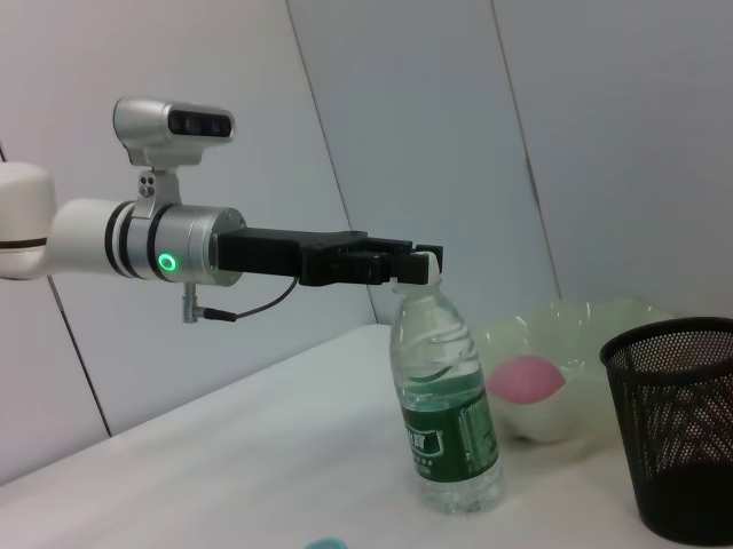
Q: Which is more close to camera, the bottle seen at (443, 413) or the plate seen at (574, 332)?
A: bottle
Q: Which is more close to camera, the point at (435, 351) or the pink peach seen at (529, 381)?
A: point at (435, 351)
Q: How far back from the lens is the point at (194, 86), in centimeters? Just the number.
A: 90.2
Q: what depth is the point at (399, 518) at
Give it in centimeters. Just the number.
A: 49.0
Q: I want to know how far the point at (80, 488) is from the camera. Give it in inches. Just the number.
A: 27.9
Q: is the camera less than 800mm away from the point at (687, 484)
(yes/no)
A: Yes
